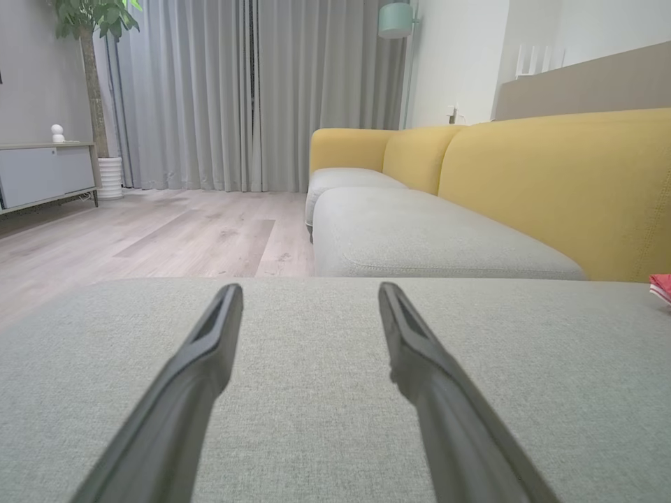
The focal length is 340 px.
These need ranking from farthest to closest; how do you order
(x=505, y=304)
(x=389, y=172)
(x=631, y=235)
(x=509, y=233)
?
1. (x=389, y=172)
2. (x=509, y=233)
3. (x=631, y=235)
4. (x=505, y=304)

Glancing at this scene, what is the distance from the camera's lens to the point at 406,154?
2.273m

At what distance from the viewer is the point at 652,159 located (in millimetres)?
697

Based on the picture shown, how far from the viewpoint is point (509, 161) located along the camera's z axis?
116.5 cm

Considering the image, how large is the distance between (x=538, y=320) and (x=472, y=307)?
2.72 inches

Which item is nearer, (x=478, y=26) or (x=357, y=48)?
(x=478, y=26)

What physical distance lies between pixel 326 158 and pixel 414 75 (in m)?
1.248

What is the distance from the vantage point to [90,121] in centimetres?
296.4

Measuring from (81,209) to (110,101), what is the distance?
152.5cm

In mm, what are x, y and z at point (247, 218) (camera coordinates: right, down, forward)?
(-655, -248, 2517)

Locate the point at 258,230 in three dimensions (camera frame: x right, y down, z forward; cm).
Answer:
(-50.0, -13.3, 218.2)

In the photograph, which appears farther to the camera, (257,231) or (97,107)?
(97,107)

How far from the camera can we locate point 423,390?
0.076 m

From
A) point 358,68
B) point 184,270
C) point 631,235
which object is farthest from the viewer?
point 358,68

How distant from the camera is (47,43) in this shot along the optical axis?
7.949 feet

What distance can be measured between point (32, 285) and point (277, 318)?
4.699 ft

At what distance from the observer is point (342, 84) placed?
3.559 meters

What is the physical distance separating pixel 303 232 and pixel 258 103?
2.025 meters

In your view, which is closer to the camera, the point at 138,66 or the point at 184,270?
the point at 184,270

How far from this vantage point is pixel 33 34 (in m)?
2.281

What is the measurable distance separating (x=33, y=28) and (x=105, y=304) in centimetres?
319.6

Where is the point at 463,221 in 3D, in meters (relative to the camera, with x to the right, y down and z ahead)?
(0.353, -0.081, 0.975)

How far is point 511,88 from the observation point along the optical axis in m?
1.737
